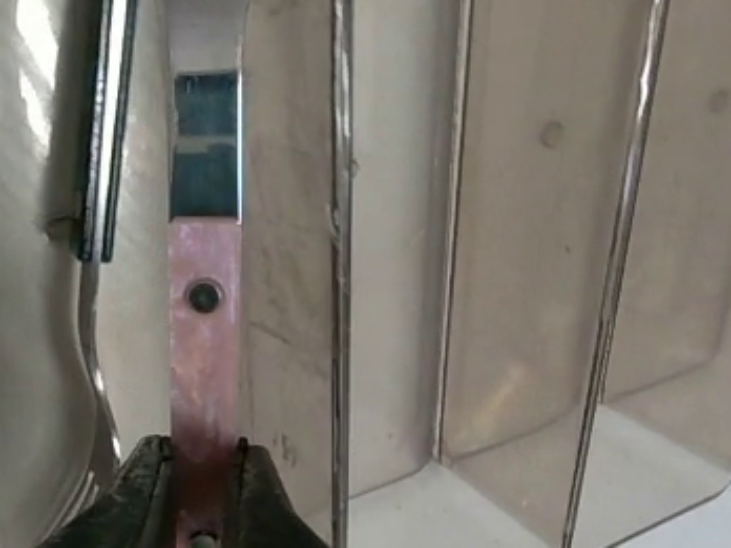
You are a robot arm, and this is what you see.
Depth comparison of point (160, 502) and point (66, 500): the farther is point (66, 500).
The distance from the camera to point (532, 7) is 10.0 inches.
The picture puts point (704, 183) at a depth of 13.0 inches.
